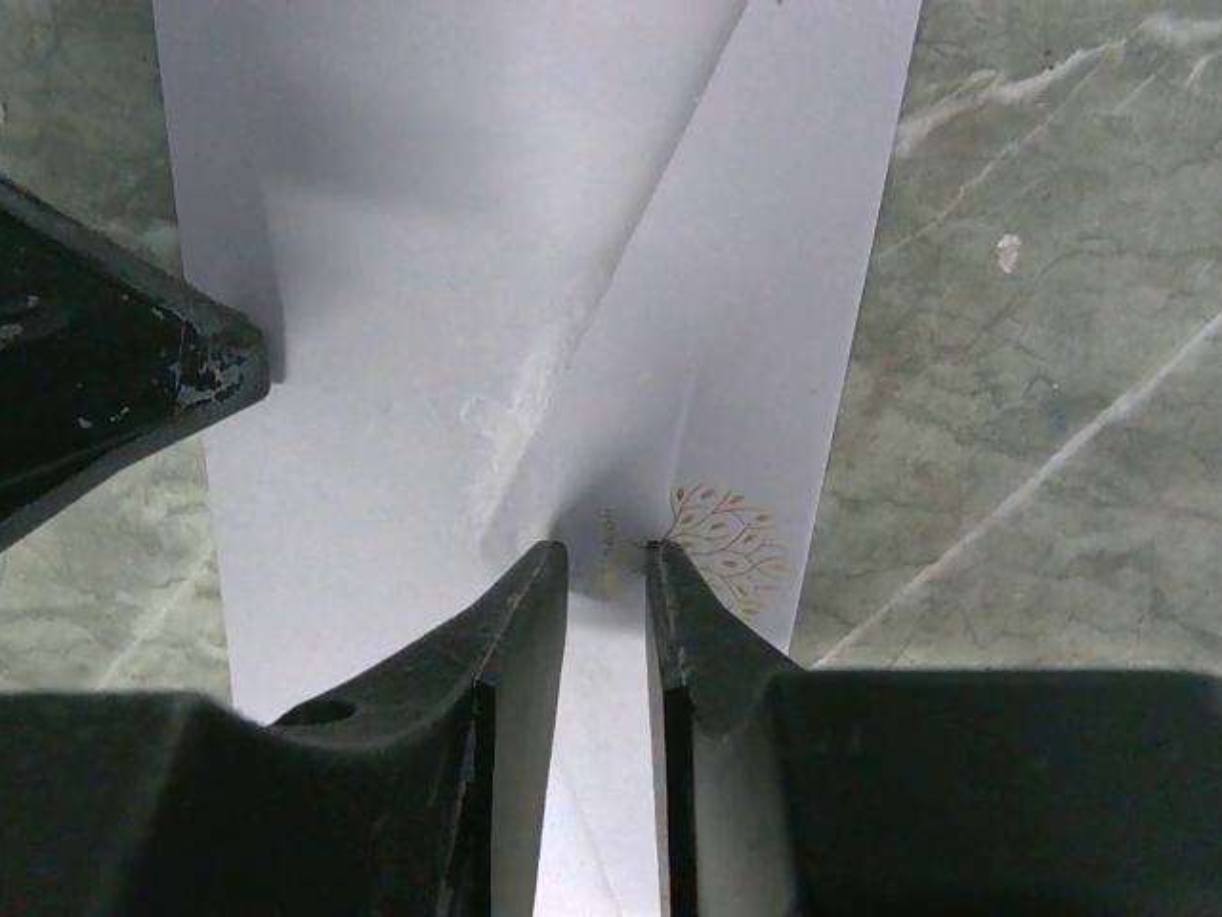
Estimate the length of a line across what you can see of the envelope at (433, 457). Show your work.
True size ~ 11.0 cm
Endpoints: (209, 457), (825, 457)
Apparent size = 825 - 209 = 616 px
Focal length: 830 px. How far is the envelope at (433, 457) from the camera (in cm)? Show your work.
Depth = focal length * true size / apparent size = 830 * 11.0 / 616 = 14.8 cm
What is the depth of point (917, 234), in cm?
12.9
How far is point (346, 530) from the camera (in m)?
0.153
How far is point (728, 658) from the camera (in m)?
0.089
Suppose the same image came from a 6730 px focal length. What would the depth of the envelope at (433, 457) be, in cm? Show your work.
Depth = focal length * true size / apparent size = 6730 * 11.0 / 616 = 120.2 cm
